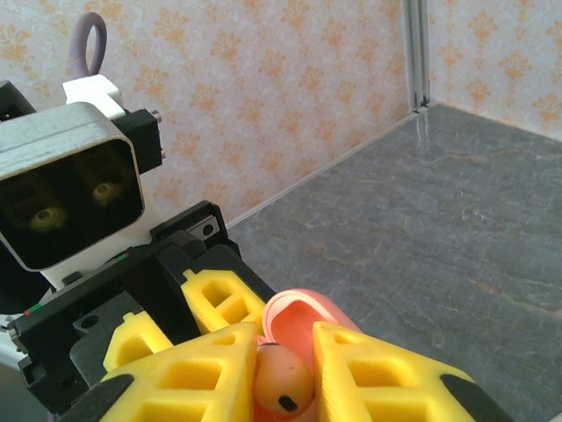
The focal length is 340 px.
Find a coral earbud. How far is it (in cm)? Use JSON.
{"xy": [284, 384], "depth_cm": 7.6}
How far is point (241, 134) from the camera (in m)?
0.692
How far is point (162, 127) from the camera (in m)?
0.614
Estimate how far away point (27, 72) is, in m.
0.492
